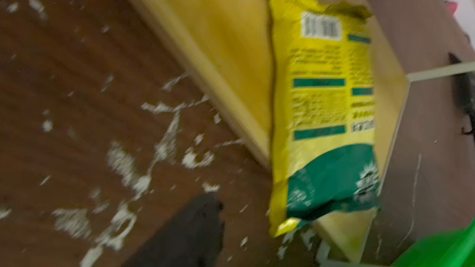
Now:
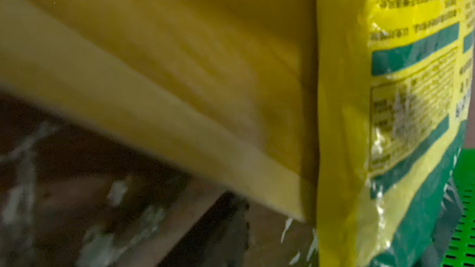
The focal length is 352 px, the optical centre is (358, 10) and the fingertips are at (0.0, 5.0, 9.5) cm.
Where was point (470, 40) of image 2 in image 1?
[358, 92]
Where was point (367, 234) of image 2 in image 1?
[290, 159]
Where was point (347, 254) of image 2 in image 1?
[284, 170]
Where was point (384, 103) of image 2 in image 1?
[297, 99]
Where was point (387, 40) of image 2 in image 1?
[298, 74]
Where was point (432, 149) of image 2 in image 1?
[333, 137]
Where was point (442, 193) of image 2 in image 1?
[358, 176]
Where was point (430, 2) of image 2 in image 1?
[320, 64]
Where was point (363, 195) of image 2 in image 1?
[289, 139]
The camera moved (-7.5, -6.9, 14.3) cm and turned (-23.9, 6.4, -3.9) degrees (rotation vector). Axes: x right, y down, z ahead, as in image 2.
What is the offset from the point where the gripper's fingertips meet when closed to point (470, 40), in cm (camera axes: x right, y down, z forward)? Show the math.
Same point in image 1: (358, 92)
Lens distortion: small
With the camera's turn undone = (358, 92) rotated by (23.9, -6.4, 3.9) degrees = (318, -59)
Parallax in x = 318 − 470 = -152 px
Pixels from centre = 318 − 358 = -40 px
Depth = (focal length × move right − pixels from centre × move ahead) ÷ parallax = (352 × (-7.5) − (-40) × 14.3) ÷ (-152) = (-2640 − (-572)) ÷ (-152) = -2068 ÷ (-152) = 13.6 cm
Right of the camera = (x − centre x) × depth ÷ focal length = (470 − 358) × 13.6 ÷ 352 = 4.3 cm
Down from the camera = (y − centre y) × depth ÷ focal length = (40 − 10) × 13.6 ÷ 352 = 1.2 cm
Offset = (right, down, depth) − fingertips = (4.3, 1.2, 13.6) − (0.0, 5.0, 9.5) = (4.3, -3.8, 4.1) cm
Would closing now pinch that exact spot? no
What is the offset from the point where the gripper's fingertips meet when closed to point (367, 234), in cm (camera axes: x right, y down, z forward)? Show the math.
Same point in image 1: (290, 159)
Lens distortion: small
With the camera's turn undone = (290, 159) rotated by (23.9, -6.4, 3.9) degrees = (250, 0)
Parallax in y = 0 − 234 = -234 px
Pixels from centre = 0 − 10 = -10 px
Depth = (focal length × move down − pixels from centre × move ahead) ÷ parallax = (352 × (-6.9) − (-10) × 14.3) ÷ (-234) = (-2428.8 − (-143)) ÷ (-234) = -2285.8 ÷ (-234) = 9.8 cm
Right of the camera ≈ 0.2 cm
Down from the camera ≈ 5.9 cm
Offset = (right, down, depth) − fingertips = (0.2, 5.9, 9.8) − (0.0, 5.0, 9.5) = (0.2, 0.9, 0.3) cm
Would closing now pinch that exact spot? yes
